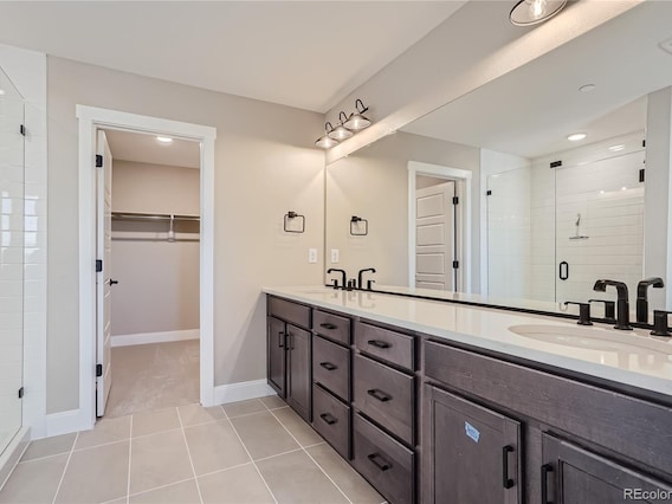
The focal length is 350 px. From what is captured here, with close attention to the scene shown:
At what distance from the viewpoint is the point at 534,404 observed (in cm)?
96

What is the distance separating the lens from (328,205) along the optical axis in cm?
318

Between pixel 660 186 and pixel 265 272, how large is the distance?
8.00 feet

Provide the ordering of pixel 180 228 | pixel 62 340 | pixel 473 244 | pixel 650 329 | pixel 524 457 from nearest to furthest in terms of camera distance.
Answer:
pixel 524 457
pixel 650 329
pixel 473 244
pixel 62 340
pixel 180 228

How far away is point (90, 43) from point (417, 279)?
251 centimetres

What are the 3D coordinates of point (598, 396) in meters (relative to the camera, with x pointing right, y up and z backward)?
(0.59, -0.33, -0.83)

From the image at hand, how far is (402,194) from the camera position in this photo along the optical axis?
7.81 ft

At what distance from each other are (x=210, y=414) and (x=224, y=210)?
60.7 inches

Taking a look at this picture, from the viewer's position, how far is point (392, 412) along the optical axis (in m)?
1.47

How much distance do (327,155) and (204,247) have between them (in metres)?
1.38

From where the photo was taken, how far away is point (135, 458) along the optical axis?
1954mm

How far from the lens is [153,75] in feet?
8.26

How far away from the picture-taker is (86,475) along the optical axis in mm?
1794

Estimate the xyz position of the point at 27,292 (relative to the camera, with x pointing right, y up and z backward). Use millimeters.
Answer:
(-1963, -259, -2166)

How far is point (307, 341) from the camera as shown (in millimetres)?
2215

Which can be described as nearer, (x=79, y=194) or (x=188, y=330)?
(x=79, y=194)

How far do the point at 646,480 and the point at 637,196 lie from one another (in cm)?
94

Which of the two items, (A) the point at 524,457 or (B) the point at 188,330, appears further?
(B) the point at 188,330

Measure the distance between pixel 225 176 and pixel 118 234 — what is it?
2582 mm

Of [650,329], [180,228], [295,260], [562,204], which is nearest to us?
[650,329]

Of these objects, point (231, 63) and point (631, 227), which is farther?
point (231, 63)

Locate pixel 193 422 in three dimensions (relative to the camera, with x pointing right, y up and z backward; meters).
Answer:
(-0.99, -1.18, -2.41)

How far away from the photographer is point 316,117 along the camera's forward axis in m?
3.21
